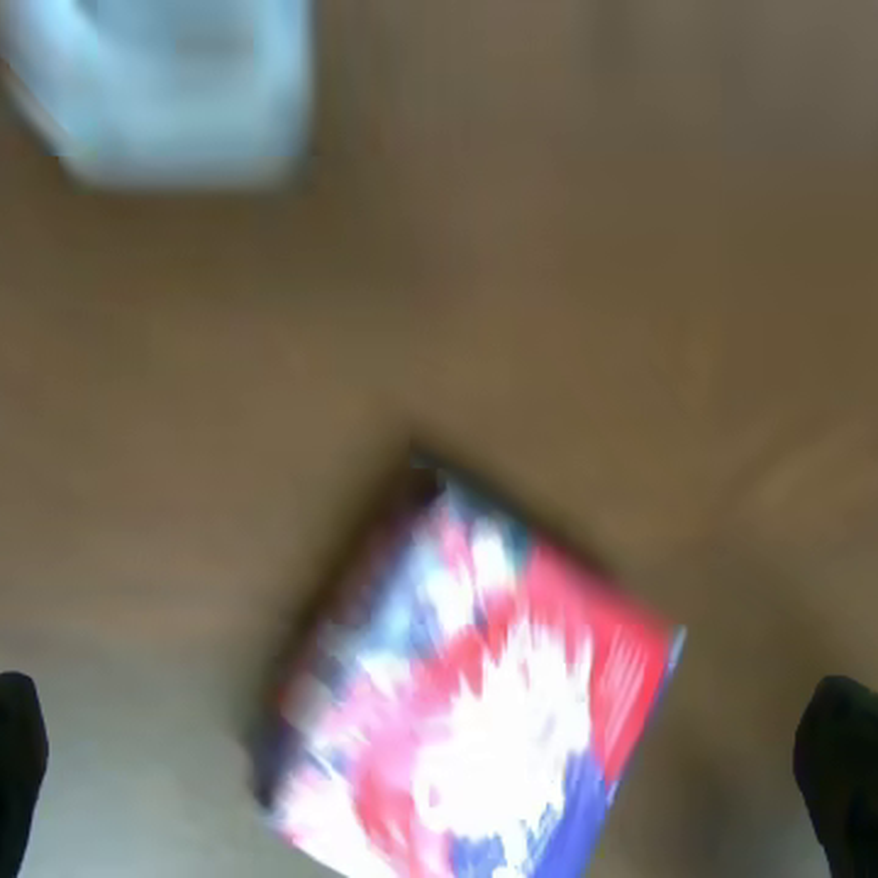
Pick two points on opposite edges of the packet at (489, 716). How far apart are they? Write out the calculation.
Actual size ≈ 13.8 cm
Edge pixels: (296, 612), (618, 787)
Size in the image = √((618 - 296)² + (787 - 612)²) = 366 px
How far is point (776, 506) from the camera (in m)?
0.419
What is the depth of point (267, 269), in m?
0.320
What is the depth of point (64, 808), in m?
0.272
